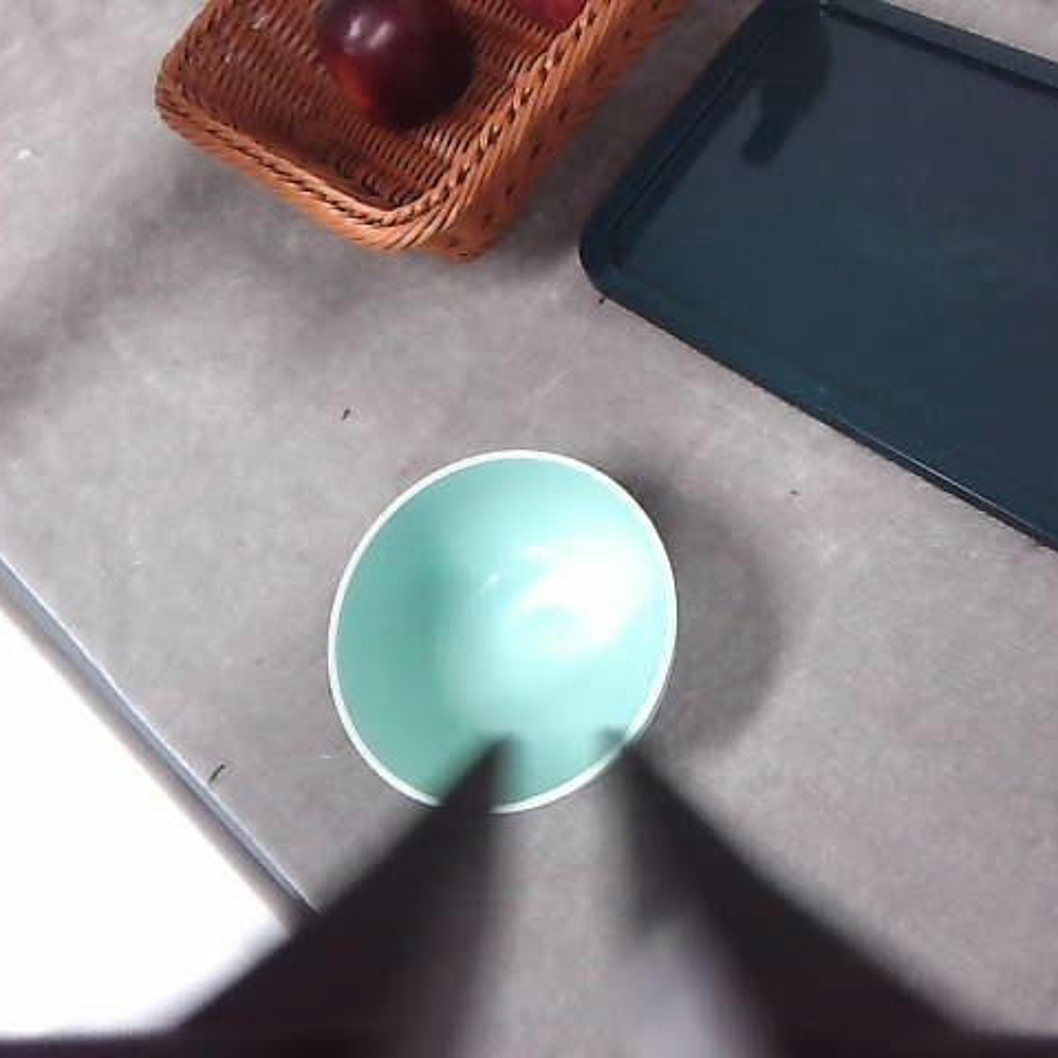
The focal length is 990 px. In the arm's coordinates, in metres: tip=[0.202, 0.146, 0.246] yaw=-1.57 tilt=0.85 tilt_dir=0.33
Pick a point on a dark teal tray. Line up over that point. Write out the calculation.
Dark teal tray: at (962, 243)
Going straight down, the gripper lands at: (798, 894)
Error right in the image: about 0.081 m
Error up in the image: about 0.222 m
Image right, in the arm's axes = (cos(yaw), sin(yaw)) = (cos(-1.57), sin(-1.57)) = (0.001, -1.000)
Image up, in the arm's axes = (-sin(yaw), cos(yaw)) = (1.000, 0.001)
Move = error right * image right + error up * image up = 0.081 * (0.001, -1.000) + 0.222 * (1.000, 0.001) = (0.222, -0.081) m
New position = tip + move = (0.202, 0.146) + (0.222, -0.081) = (0.424, 0.065) m
Distance to move = sqrt(0.222^2 + (-0.081)^2) = 0.236 m
Lined up before the move (within 0.02 m)? 0.236 >= 0.02, so no
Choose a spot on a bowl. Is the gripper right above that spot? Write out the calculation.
Bowl: at (505, 605)
Going straight down, the gripper lands at: (798, 894)
Error right in the image: about -0.098 m
Error up in the image: about 0.103 m
Image right, in the arm's axes = (cos(yaw), sin(yaw)) = (cos(-1.57), sin(-1.57)) = (0.001, -1.000)
Image up, in the arm's axes = (-sin(yaw), cos(yaw)) = (1.000, 0.001)
Move = error right * image right + error up * image up = -0.098 * (0.001, -1.000) + 0.103 * (1.000, 0.001) = (0.103, 0.098) m
New position = tip + move = (0.202, 0.146) + (0.103, 0.098) = (0.305, 0.244) m
Distance to move = sqrt(0.103^2 + 0.098^2) = 0.142 m
Lined up (within 0.02 m)? 0.142 >= 0.02, so no
